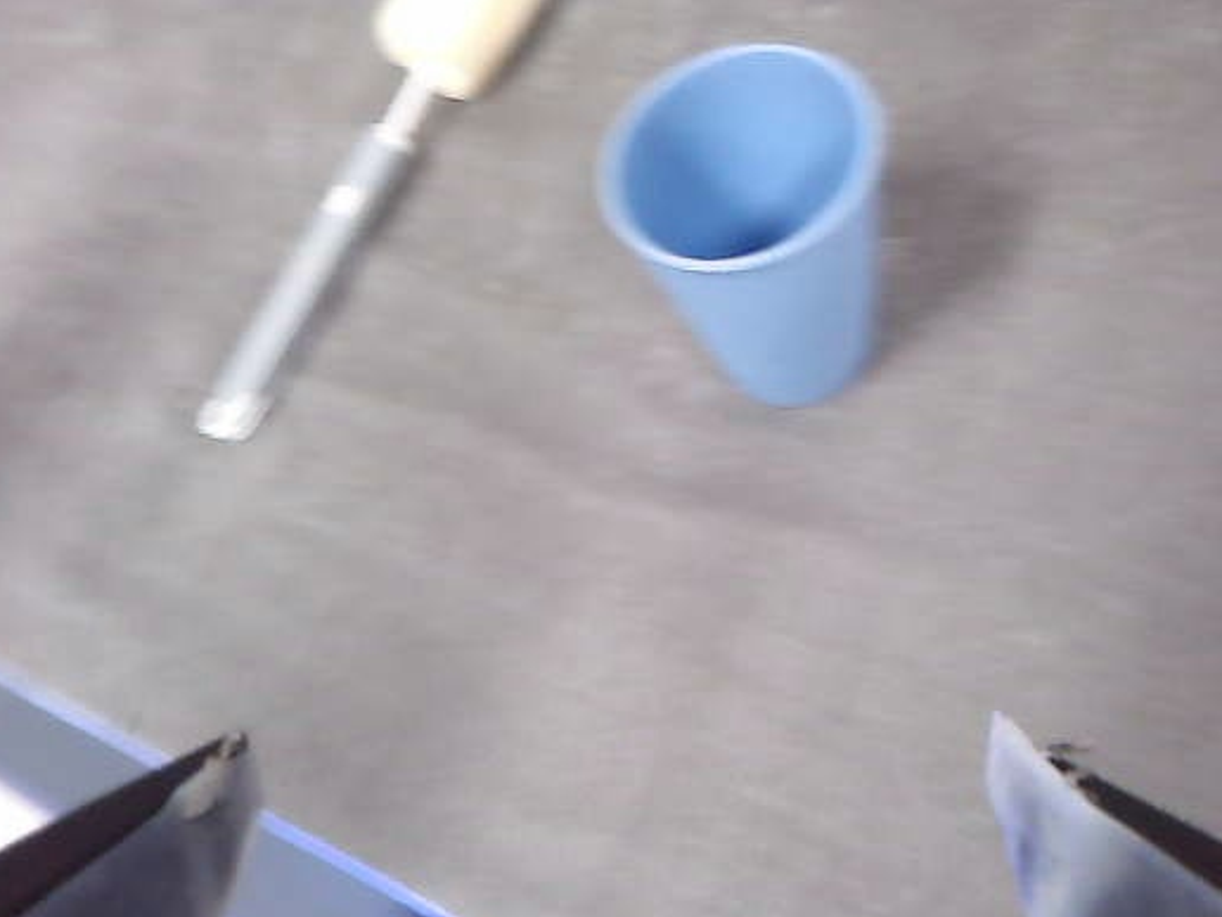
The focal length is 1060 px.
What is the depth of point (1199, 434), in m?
0.353
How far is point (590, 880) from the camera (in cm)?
36.0
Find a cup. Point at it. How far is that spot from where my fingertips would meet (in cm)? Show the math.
Where the fingertips would meet: at (633, 762), depth ≈ 13.4 cm
Cup: at (744, 162), depth ≈ 36.7 cm
Ahead = object depth - fingertip depth = 36.7 - 13.4 = 23.3 cm
Right of the fingertips ≈ 3.8 cm
Down from the fingertips ≈ -16.1 cm
Total distance = √(ahead² + right² + down²) = √(23.3² + 3.8² + (-16.1)²) = 28.6 cm
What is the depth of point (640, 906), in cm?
35.2
